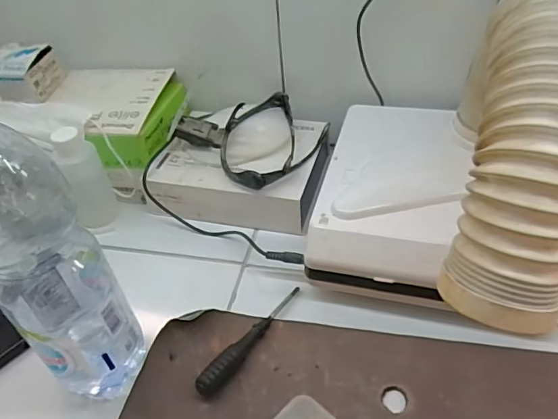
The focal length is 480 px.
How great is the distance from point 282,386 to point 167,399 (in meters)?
0.084

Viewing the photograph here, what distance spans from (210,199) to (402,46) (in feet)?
0.799

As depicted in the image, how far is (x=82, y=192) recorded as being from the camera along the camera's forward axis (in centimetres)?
46.0

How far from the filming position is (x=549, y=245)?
23.4cm

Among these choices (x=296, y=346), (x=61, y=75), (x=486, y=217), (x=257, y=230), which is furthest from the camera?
(x=61, y=75)

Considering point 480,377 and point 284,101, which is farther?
point 284,101

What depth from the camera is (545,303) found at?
9.32 inches

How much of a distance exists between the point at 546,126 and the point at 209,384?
0.264 metres

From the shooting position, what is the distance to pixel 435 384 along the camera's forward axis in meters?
0.336

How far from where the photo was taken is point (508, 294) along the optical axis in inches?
9.32

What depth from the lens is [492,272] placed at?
23.9 centimetres

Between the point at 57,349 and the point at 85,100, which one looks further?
the point at 85,100

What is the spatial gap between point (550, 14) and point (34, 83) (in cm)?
47.3

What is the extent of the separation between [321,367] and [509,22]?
0.259m

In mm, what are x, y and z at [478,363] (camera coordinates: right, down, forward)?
(144, 111, 344)

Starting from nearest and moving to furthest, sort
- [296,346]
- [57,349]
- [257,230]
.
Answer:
1. [57,349]
2. [296,346]
3. [257,230]

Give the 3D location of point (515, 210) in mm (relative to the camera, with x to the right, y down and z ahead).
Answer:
(115, 0, 232)

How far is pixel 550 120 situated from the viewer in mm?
227

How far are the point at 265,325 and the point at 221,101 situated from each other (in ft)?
1.052

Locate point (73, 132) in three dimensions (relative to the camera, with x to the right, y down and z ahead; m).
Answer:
(-0.191, -0.072, 0.445)

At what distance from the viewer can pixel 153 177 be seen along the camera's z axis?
0.476 m

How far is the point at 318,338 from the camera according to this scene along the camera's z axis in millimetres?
374

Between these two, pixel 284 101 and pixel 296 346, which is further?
pixel 284 101
